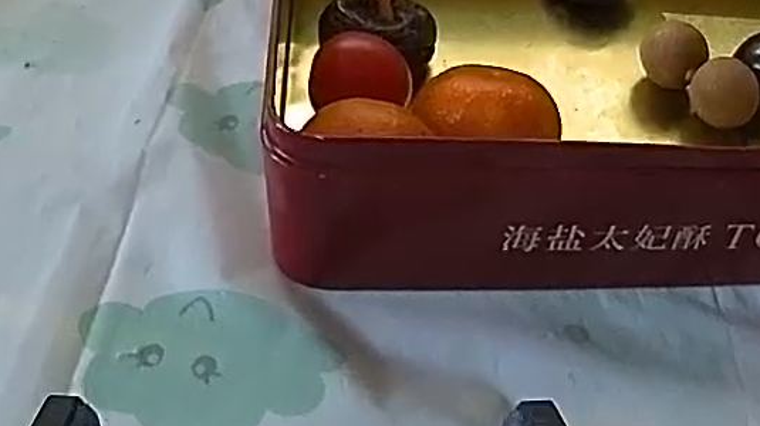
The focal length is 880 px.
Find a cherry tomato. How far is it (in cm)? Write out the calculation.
Position in the image: (350, 63)
Endpoints: (310, 70), (408, 65)
Size in pixels = √((408 - 310)² + (70 - 65)²) = 98 px
Real size ≈ 2.9 cm
Depth = focal length · real size / size in pixels = 880 · 2.9 / 98 = 26.0 cm
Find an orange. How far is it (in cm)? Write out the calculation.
Position in the image: (469, 101)
Endpoints: (414, 98), (556, 104)
Size in pixels = √((556 - 414)² + (104 - 98)²) = 142 px
Real size ≈ 4.0 cm
Depth = focal length · real size / size in pixels = 880 · 4.0 / 142 = 24.8 cm
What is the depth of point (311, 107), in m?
0.28
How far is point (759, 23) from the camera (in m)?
0.31
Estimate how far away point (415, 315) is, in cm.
22.3
